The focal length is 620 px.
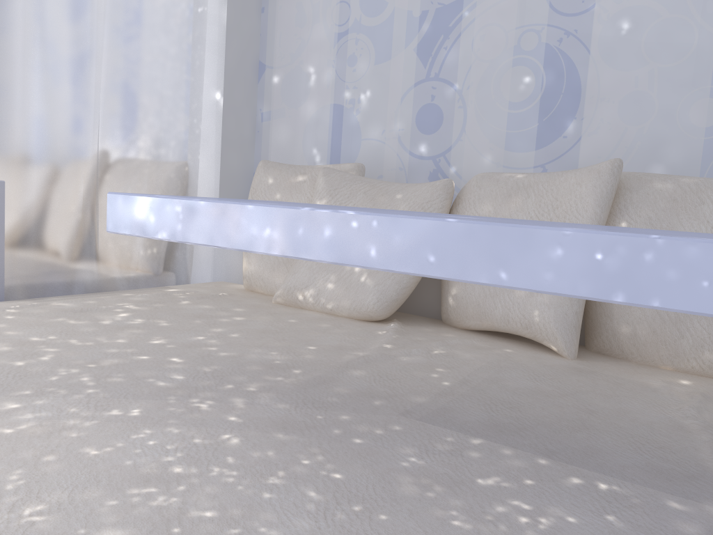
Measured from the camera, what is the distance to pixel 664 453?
0.97 metres

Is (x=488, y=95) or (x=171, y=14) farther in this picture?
(x=171, y=14)

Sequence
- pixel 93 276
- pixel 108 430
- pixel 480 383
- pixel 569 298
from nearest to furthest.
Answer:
pixel 108 430
pixel 480 383
pixel 569 298
pixel 93 276

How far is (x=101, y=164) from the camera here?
2.20 m

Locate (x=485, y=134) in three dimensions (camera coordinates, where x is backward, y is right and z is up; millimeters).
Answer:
(-2120, 443, 455)

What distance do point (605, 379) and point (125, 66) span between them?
1.88 metres

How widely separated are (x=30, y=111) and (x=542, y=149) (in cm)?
165

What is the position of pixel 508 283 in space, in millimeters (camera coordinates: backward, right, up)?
(-628, 155, -16)

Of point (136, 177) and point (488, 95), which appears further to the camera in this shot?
point (136, 177)

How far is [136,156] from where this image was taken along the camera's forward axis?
2.31 m

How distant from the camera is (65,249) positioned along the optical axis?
210 centimetres

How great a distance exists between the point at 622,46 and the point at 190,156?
64.0 inches

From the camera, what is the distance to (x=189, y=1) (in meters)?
2.43

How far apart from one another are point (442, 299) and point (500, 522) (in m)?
1.19

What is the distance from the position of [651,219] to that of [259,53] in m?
1.80

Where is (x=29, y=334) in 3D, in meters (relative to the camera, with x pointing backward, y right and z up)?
(-1.45, -0.77, -0.16)

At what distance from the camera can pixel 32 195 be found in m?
2.01

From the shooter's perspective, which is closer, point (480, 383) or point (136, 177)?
point (480, 383)

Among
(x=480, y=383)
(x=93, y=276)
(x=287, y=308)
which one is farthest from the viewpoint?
(x=93, y=276)

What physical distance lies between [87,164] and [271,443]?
63.9 inches

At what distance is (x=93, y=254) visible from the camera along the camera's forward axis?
7.13ft

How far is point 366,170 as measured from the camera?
2.40m

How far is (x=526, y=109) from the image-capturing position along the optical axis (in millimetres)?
2037
